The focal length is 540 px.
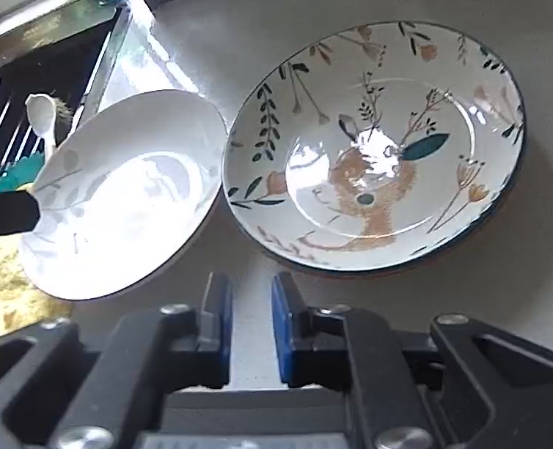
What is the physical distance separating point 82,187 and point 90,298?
132 millimetres

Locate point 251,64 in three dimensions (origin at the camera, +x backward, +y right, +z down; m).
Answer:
(-0.445, -0.020, -0.135)

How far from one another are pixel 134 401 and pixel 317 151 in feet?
0.938

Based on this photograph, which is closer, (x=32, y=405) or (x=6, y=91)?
(x=32, y=405)

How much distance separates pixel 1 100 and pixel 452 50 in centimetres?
62.1

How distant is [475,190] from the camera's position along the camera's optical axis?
0.281m

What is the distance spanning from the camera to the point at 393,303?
0.291m

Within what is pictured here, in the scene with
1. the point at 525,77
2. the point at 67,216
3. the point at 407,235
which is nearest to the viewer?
the point at 407,235

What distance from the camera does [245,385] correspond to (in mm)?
299

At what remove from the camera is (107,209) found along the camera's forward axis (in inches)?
16.34

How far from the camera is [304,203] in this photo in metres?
0.325

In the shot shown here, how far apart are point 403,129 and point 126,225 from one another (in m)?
0.213

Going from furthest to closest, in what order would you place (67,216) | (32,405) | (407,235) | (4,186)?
(4,186), (67,216), (407,235), (32,405)

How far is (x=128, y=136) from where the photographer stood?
1.411ft

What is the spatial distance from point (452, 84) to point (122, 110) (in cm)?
26.2

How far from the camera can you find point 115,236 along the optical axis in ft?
1.302

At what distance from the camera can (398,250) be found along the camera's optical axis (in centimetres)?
28.1

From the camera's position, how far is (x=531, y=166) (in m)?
0.298

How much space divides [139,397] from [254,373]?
241mm

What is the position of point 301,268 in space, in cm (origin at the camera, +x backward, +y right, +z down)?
(-27.8, 1.3, 2.3)

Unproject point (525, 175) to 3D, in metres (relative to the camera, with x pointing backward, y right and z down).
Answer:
(-0.297, 0.147, -0.025)

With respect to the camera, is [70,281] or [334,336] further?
[70,281]

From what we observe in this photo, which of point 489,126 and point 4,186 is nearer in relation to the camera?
point 489,126
